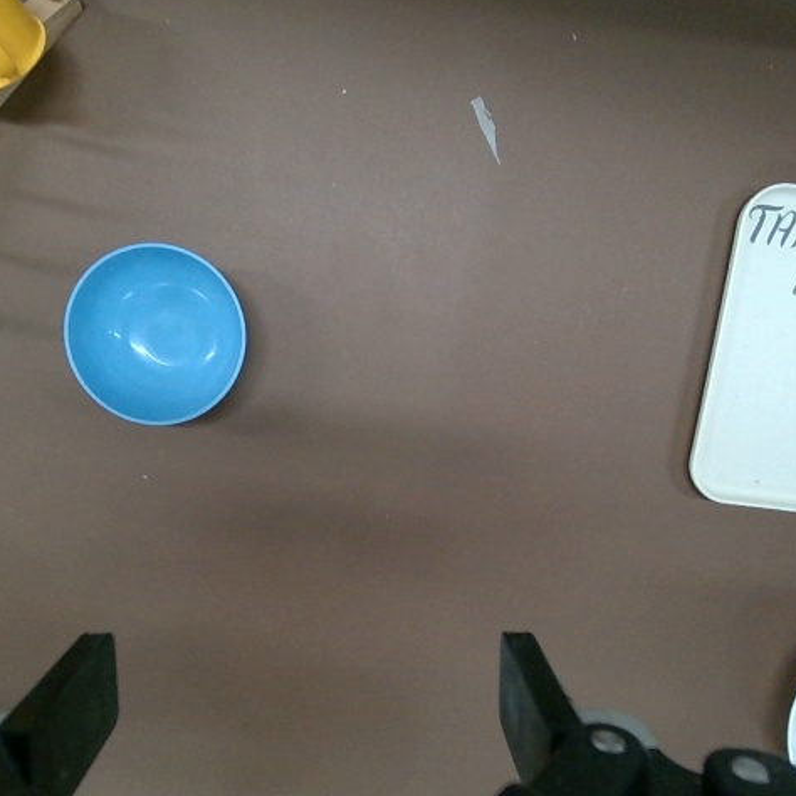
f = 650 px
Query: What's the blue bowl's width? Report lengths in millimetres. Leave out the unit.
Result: 135
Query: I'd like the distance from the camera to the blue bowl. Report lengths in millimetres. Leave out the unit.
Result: 523
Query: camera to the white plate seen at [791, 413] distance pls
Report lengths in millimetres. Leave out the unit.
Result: 548
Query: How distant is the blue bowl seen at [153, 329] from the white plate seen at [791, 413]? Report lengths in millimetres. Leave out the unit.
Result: 538
